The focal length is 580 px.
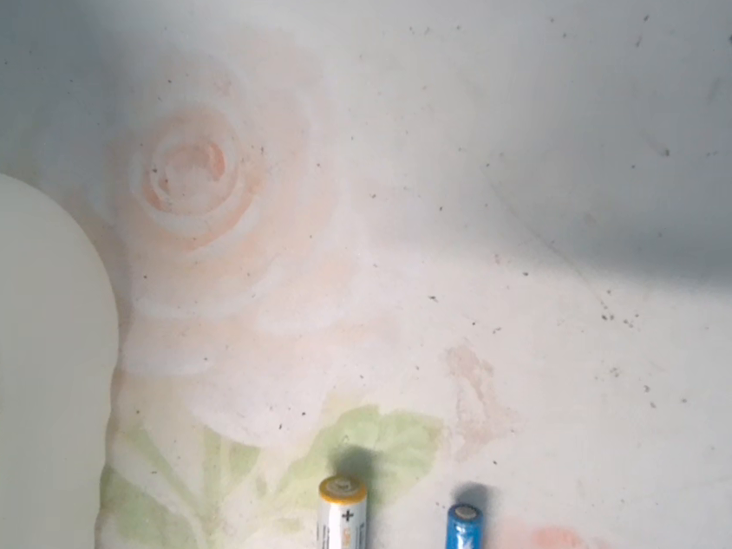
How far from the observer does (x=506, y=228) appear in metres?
0.16

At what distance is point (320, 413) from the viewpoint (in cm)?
17.5

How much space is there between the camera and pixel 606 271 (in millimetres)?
156

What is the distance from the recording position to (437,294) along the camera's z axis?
16.4 centimetres

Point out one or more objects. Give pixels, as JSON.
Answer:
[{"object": "box wall", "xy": [22, 399]}]

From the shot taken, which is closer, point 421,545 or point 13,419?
point 13,419

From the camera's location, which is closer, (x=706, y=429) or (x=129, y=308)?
(x=706, y=429)

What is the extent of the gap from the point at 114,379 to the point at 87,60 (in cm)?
9.1

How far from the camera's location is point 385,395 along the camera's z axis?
17.1cm

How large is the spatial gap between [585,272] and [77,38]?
15.8 cm

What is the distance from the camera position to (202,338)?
179 millimetres

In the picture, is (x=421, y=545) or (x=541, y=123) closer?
(x=541, y=123)

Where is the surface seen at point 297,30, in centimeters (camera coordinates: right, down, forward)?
(-1.9, -6.1, 16.2)

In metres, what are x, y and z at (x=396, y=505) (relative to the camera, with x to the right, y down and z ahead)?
(0.009, 0.065, 0.175)

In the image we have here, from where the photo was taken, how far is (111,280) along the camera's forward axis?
18.1 centimetres

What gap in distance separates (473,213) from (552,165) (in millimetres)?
23

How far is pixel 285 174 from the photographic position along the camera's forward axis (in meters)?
0.17
